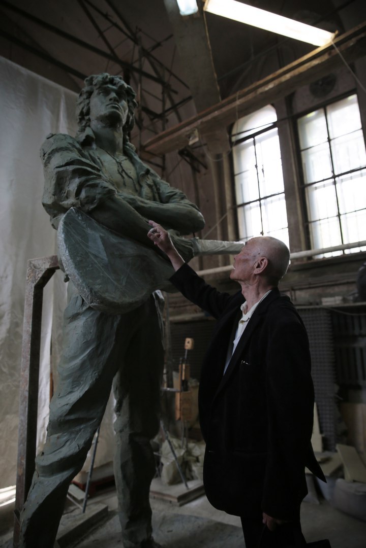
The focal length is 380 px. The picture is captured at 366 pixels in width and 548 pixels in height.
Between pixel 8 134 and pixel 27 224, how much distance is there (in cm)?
84

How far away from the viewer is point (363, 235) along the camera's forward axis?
5.27m

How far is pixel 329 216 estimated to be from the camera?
18.4 feet

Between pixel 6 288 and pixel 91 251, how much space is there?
191cm

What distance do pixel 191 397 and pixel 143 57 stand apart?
222 inches

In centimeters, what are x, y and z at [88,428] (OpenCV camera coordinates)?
(-39, 64, 155)

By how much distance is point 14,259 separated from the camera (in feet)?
10.4

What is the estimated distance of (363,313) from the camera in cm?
402

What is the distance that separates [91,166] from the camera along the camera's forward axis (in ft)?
5.21

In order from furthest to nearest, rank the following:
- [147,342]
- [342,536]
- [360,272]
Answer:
[360,272], [342,536], [147,342]

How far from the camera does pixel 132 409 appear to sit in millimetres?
1876

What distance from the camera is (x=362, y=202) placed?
17.5 ft

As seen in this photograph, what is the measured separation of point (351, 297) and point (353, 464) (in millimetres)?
1893

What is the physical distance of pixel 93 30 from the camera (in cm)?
622

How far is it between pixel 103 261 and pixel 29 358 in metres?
0.77

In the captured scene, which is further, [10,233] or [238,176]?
[238,176]

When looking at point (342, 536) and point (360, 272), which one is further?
point (360, 272)

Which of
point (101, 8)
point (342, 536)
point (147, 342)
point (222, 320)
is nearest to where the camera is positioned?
point (222, 320)

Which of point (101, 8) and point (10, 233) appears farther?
point (101, 8)

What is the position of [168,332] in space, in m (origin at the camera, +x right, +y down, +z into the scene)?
(-0.15, 0.60, 3.87)

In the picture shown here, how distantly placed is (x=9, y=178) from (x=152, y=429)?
8.24 ft

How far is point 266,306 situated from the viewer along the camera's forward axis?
4.24 ft

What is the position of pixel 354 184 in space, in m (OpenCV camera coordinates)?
(2.46, -1.28, 5.41)
